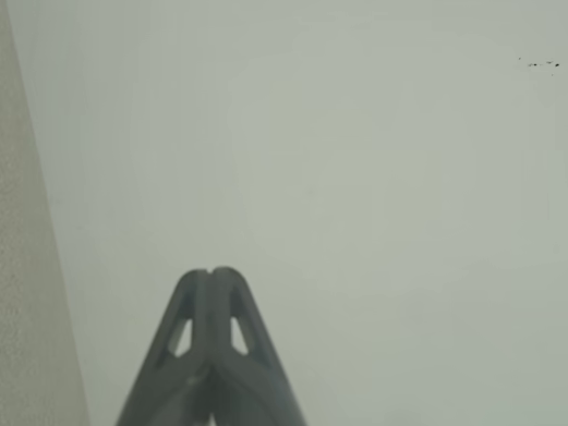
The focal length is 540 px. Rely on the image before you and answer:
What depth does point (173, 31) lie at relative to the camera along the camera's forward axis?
52.1 cm

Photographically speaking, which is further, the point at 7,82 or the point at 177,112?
the point at 177,112

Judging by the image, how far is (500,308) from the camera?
25.64 inches

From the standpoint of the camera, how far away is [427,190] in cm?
59.3

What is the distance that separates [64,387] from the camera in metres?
0.411

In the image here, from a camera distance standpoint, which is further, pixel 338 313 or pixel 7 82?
pixel 338 313

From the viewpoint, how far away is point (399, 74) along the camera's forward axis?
1.792 feet

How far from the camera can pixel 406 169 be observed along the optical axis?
583 mm

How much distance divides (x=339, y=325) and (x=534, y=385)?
26.4cm

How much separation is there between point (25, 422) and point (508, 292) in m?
0.533

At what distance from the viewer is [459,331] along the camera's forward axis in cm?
66.3

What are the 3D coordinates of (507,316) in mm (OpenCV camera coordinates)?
(264, 122, 656)

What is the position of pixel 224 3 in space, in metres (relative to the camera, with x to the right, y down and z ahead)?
(-0.058, -0.200, 0.515)

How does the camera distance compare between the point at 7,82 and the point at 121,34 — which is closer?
the point at 7,82

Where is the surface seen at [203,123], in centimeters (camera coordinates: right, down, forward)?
(-8.4, -9.4, 55.6)

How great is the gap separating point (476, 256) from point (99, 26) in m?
0.471

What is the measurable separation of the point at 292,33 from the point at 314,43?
23mm

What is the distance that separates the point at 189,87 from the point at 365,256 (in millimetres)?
271

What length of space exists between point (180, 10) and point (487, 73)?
304 mm

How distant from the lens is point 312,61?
538 mm

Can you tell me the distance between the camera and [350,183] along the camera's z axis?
589mm
